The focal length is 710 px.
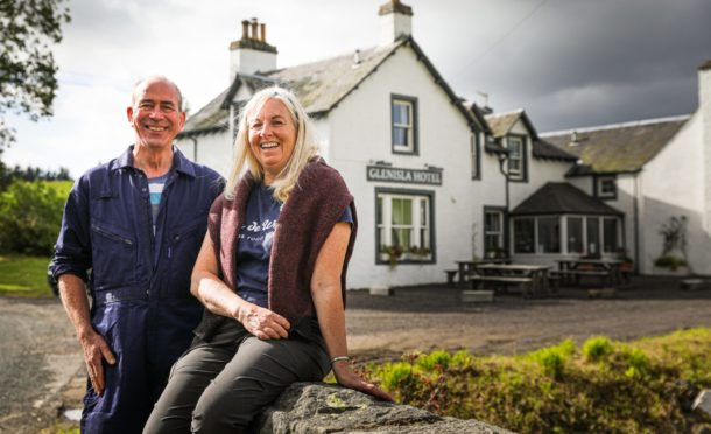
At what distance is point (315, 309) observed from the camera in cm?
279

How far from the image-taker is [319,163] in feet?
9.59

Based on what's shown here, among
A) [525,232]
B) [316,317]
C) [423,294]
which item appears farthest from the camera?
[525,232]

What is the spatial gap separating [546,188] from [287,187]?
27.1 m

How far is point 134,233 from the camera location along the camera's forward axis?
3301 millimetres

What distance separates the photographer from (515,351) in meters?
8.69

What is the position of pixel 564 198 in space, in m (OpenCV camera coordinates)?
(8.27, -0.71, 27.88)

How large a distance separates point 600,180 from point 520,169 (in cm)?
449

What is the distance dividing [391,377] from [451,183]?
1773 centimetres

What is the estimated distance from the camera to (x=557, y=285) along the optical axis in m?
19.2

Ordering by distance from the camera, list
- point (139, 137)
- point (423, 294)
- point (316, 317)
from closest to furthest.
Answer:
point (316, 317)
point (139, 137)
point (423, 294)

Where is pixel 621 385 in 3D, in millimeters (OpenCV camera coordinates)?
(2540, 1606, 6727)

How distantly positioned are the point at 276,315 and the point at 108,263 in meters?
1.06

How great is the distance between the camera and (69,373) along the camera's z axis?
7836 mm

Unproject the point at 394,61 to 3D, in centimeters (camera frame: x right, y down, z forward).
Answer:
(119, -473, 2142)

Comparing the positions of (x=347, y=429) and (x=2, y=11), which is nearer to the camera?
(x=347, y=429)

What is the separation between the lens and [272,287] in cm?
271

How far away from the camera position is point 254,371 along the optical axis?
8.34 feet

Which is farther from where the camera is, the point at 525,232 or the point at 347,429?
the point at 525,232

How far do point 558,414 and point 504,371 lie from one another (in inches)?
23.1

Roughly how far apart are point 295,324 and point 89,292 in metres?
1.52

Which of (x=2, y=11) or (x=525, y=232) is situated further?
(x=525, y=232)

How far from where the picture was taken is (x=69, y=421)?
554cm
